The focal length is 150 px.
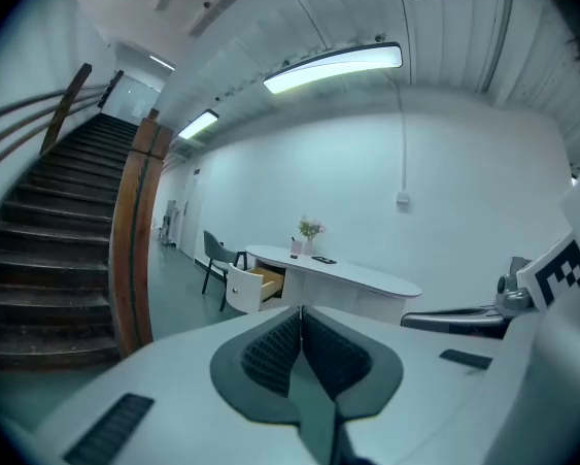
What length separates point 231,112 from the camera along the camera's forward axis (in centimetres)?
215.2

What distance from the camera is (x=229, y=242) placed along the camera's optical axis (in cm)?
218.6

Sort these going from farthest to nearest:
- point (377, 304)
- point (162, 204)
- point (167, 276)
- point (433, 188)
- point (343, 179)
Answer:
point (162, 204) → point (167, 276) → point (343, 179) → point (433, 188) → point (377, 304)

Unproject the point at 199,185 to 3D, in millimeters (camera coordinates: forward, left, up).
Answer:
(3025, 1947, 1005)

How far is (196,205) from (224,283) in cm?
183.0

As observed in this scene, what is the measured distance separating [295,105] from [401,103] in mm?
1337

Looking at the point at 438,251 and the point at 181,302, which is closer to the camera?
the point at 438,251

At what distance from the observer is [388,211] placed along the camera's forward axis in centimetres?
111.0

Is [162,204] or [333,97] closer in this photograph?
[333,97]

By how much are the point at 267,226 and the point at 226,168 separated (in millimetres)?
1479

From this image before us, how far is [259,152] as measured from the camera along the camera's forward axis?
202.7 centimetres

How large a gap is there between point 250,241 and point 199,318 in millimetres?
1027

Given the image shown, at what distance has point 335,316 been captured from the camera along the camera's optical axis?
0.091 metres

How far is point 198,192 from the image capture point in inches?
118.56

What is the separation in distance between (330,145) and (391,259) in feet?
4.027

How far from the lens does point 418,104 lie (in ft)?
3.109

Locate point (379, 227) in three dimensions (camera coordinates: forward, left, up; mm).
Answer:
(1143, -722, 40)

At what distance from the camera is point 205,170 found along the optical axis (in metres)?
2.933

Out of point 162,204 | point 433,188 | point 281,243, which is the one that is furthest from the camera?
point 162,204

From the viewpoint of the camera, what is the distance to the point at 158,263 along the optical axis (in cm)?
230.7

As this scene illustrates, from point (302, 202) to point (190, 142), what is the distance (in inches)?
124.92

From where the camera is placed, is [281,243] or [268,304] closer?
[268,304]

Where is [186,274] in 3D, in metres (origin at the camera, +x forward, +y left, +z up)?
(2.200, 1.633, -0.669)
